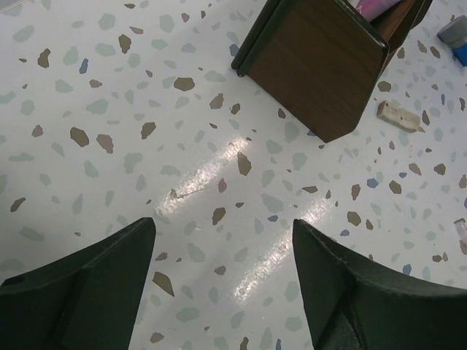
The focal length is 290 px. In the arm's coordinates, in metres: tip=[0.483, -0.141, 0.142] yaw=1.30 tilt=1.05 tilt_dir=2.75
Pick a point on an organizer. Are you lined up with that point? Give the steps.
Organizer: pixel (311, 52)
Spot straight below the gripper: (198, 228)
Gap right in the image ≈ 0.078 m
Gap up in the image ≈ 0.140 m
Image right, in the arm's axes = (cos(yaw), sin(yaw)) = (cos(1.30), sin(1.30)) = (0.267, 0.964)
Image up, in the arm's axes = (-sin(yaw), cos(yaw)) = (-0.964, 0.267)
Move = gap right * image right + gap up * image up = 0.078 * (0.267, 0.964) + 0.140 * (-0.964, 0.267) = (-0.114, 0.113) m
Target = tip + move = (0.483, -0.141) + (-0.114, 0.113) = (0.369, -0.028) m
Length of the move = sqrt((-0.114)^2 + 0.113^2) = 0.161 m
Lined up (within 0.02 m)? 0.161 >= 0.02, so no
